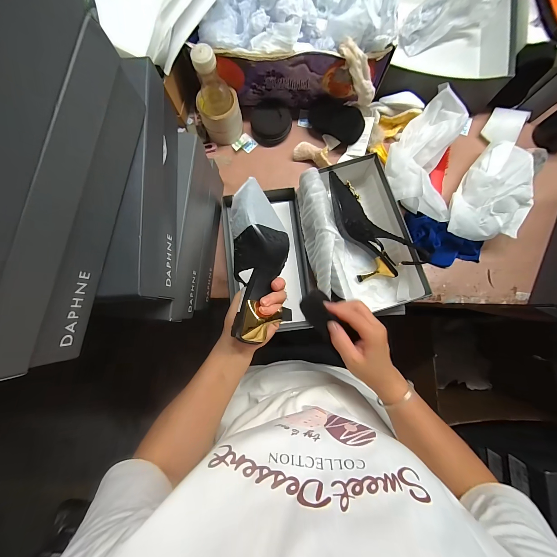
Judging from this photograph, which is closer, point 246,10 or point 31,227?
point 31,227

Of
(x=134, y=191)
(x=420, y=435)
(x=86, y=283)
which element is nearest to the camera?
(x=86, y=283)

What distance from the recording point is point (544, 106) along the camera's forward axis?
542 mm

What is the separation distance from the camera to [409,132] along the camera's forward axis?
531 mm

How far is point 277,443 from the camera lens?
10.00 inches

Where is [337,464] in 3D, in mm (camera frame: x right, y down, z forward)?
(57, 178, 239)

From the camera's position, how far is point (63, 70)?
0.193 metres

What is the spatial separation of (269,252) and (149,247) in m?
0.150

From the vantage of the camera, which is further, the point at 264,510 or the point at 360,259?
the point at 360,259

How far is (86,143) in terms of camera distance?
0.223 metres

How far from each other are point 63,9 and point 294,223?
17.13 inches

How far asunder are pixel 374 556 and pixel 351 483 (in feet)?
0.167

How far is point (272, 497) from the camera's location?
0.210 meters

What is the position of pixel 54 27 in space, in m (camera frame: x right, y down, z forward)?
(-0.165, -0.184, 0.183)

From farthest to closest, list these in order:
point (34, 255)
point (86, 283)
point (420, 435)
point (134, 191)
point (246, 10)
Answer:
point (246, 10), point (420, 435), point (134, 191), point (86, 283), point (34, 255)

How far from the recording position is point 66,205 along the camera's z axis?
0.213 meters

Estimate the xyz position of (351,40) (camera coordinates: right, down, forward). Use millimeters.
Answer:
(130, -426, 445)

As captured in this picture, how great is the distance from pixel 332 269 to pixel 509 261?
416mm

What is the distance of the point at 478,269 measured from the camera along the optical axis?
543 mm

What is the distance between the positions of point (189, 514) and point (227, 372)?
169 millimetres

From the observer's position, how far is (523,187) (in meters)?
0.484

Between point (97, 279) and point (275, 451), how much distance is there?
0.840 ft

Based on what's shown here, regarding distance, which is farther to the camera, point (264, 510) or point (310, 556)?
point (264, 510)
